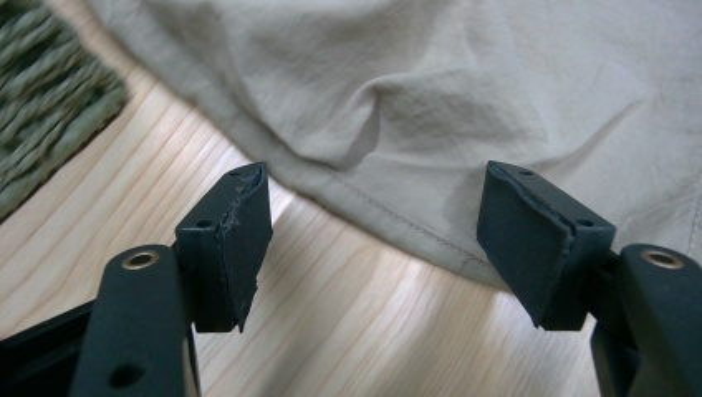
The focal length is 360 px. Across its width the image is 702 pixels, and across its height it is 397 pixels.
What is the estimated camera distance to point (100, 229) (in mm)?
108

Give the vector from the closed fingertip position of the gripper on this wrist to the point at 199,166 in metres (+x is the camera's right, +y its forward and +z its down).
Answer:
(-0.059, 0.005, -0.013)

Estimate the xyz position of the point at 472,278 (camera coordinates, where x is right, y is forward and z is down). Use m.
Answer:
(0.035, 0.103, 0.023)

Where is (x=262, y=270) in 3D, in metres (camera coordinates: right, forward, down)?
(-0.026, 0.104, 0.021)

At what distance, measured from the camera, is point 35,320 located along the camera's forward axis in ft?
0.322

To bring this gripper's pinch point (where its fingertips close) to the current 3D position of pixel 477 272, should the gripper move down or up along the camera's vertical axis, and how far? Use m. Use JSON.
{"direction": "down", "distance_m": 0.019}

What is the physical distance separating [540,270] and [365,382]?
0.052 metres

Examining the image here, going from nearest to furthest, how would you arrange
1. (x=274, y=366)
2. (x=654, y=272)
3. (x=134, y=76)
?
1. (x=654, y=272)
2. (x=274, y=366)
3. (x=134, y=76)

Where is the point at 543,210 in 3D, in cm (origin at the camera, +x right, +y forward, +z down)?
(4.1, 7.6, 0.3)

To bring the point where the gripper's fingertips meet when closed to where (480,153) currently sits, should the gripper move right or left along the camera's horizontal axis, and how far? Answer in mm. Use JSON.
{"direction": "right", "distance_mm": 28}

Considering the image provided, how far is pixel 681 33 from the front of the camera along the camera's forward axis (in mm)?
130

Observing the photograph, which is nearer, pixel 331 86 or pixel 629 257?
pixel 629 257

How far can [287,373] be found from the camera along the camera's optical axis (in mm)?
94

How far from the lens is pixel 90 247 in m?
0.106

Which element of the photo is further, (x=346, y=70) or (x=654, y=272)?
(x=346, y=70)

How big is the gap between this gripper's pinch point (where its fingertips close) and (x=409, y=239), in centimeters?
1.7

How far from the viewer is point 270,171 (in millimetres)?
103

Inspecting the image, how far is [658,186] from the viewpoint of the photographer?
104 mm

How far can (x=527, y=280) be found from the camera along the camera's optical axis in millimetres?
80

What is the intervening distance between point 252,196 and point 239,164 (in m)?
0.028

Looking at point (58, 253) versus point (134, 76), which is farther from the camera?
point (134, 76)

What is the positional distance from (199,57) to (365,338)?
10.3 cm

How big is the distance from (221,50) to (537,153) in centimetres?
10.1

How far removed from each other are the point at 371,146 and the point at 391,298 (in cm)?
4.4

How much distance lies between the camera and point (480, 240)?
97 millimetres

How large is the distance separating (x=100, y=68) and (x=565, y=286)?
0.139m

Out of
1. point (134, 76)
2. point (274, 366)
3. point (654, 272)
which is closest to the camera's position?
point (654, 272)
